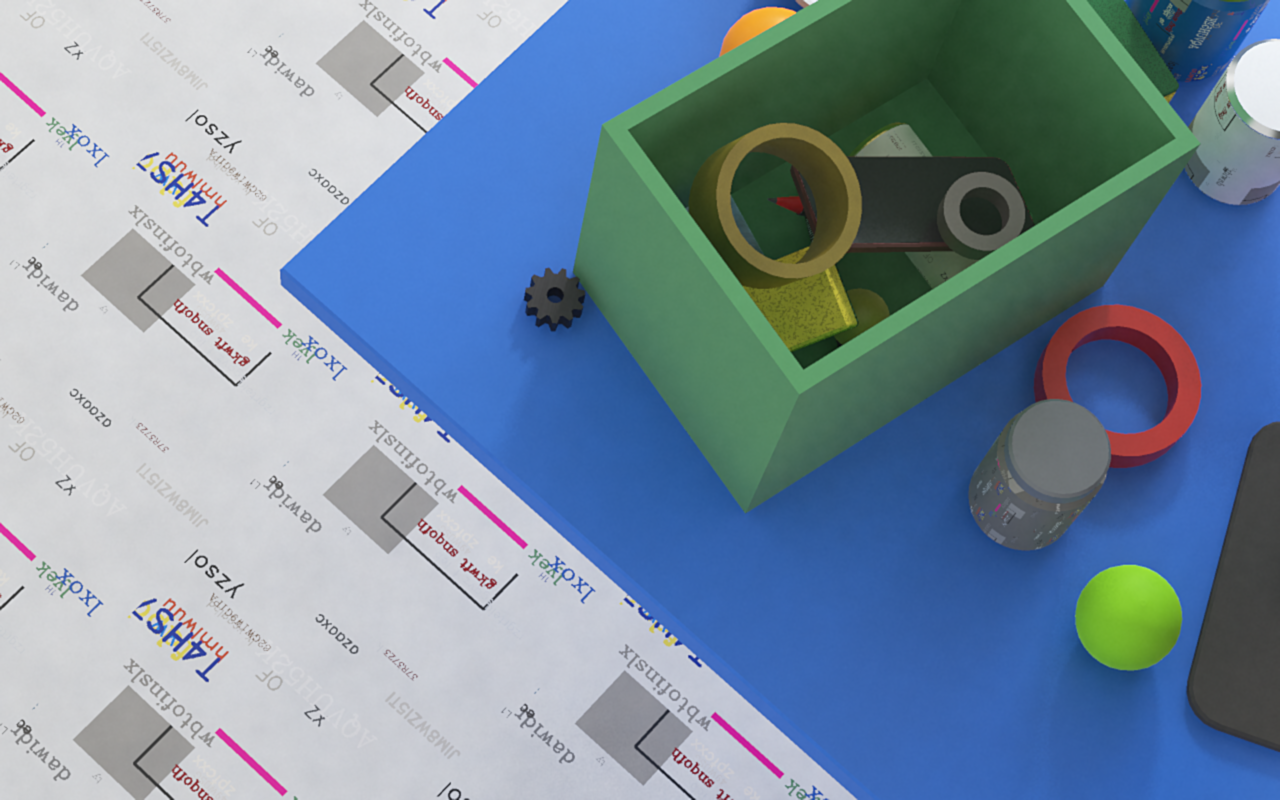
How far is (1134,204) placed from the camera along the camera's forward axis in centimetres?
161.9

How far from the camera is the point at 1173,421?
1734 millimetres

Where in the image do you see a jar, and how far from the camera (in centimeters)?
[1040, 474], 162.1 centimeters

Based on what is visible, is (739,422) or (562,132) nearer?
(739,422)

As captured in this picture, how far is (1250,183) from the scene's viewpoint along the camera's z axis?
1.785m

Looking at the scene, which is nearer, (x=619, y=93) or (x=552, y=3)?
(x=619, y=93)

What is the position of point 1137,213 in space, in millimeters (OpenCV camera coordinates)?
(310, -116, 1649)

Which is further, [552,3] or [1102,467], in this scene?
[552,3]

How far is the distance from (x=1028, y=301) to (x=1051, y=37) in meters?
0.166

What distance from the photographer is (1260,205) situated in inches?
71.81

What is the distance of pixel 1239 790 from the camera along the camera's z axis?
167.6cm

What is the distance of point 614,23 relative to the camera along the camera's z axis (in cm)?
182.2

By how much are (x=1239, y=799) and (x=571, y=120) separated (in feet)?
2.053

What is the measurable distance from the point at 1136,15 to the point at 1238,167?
0.135 metres

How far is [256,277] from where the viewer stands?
2.409m

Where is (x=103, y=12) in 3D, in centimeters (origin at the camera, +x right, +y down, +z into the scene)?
(-50.5, -36.5, 248.7)

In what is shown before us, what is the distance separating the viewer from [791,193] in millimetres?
1787

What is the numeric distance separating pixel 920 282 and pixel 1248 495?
0.257 metres
